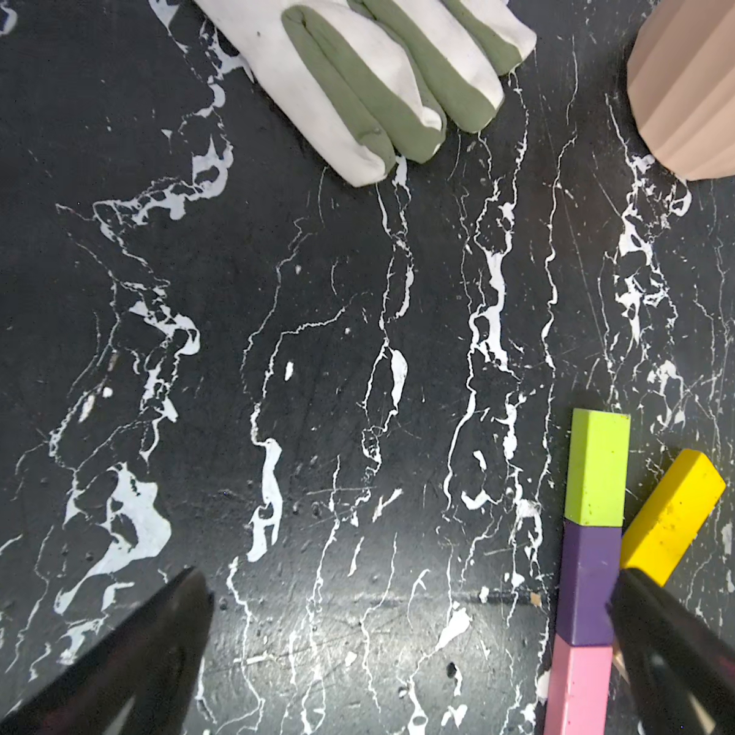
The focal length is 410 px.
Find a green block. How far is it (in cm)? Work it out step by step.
Pixel: (599, 442)
Opposite edges: (569, 466), (626, 470)
Size in pixels = sqrt((626 - 569)^2 + (470 - 466)^2) = 57 px
Real size ≈ 3.3 cm
Distance = focal length * real size / size in pixels = 410 * 3.3 / 57 = 23.7 cm
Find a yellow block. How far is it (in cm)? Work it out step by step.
Pixel: (677, 509)
Opposite edges: (647, 501), (697, 533)
Size in pixels = sqrt((697 - 647)^2 + (533 - 501)^2) = 59 px
Real size ≈ 3.6 cm
Distance = focal length * real size / size in pixels = 410 * 3.6 / 59 = 25.0 cm
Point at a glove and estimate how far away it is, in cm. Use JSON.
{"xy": [329, 54], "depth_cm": 20.1}
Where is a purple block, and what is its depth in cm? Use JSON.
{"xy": [591, 547], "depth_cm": 22.9}
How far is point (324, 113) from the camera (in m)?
0.199
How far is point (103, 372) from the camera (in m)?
0.175
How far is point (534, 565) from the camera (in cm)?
23.5
